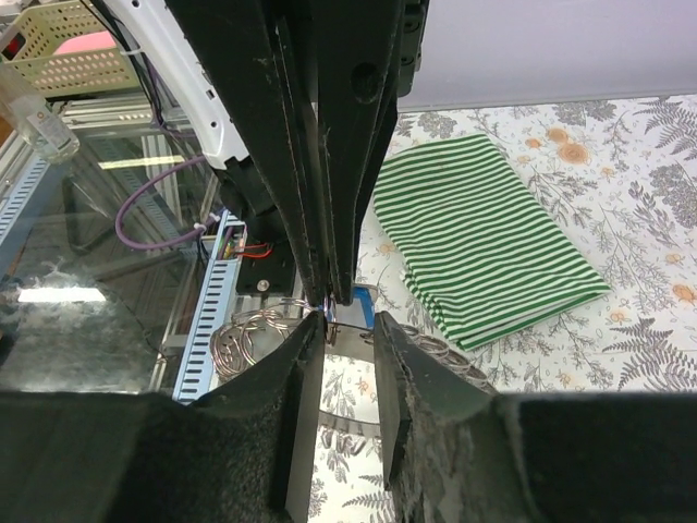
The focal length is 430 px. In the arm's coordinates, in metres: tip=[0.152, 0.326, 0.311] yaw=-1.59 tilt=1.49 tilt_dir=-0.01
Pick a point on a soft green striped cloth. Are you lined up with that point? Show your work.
Soft green striped cloth: pixel (492, 267)
Going straight down, the gripper lands at: (390, 472)
Error right in the image ≈ 0.128 m
Error up in the image ≈ 0.210 m
Image right, in the arm's axes = (cos(yaw), sin(yaw)) = (cos(-1.59), sin(-1.59)) = (-0.019, -1.000)
Image up, in the arm's axes = (-sin(yaw), cos(yaw)) = (1.000, -0.019)
Move = error right × image right + error up × image up = 0.128 × (-0.019, -1.000) + 0.210 × (1.000, -0.019) = (0.208, -0.132) m
Target = tip + move = (0.152, 0.326) + (0.208, -0.132) = (0.360, 0.194) m
Distance to move = √(0.208² + (-0.132)²) = 0.246 m
Lined up (within 0.02 m)? 0.246 ≥ 0.02, so no
